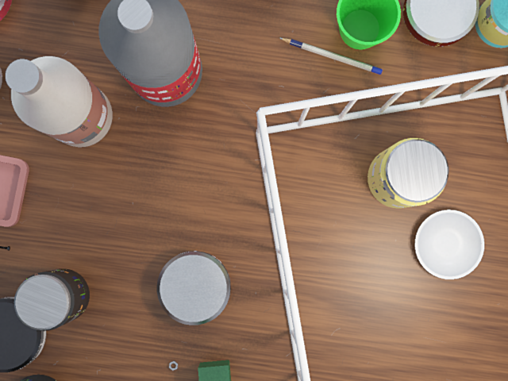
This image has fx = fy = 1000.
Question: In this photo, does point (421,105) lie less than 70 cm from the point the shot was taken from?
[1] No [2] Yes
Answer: 1

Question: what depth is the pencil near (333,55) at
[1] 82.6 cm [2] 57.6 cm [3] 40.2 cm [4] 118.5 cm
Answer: 4

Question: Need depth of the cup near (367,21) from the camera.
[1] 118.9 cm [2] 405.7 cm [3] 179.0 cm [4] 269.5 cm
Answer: 1

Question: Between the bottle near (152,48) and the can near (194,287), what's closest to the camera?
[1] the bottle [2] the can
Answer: 1

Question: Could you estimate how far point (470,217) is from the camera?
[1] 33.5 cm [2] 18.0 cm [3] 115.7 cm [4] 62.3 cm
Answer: 3

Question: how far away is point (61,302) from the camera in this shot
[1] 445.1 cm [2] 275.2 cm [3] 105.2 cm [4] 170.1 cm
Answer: 3

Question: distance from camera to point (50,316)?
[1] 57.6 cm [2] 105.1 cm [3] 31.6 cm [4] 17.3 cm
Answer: 2

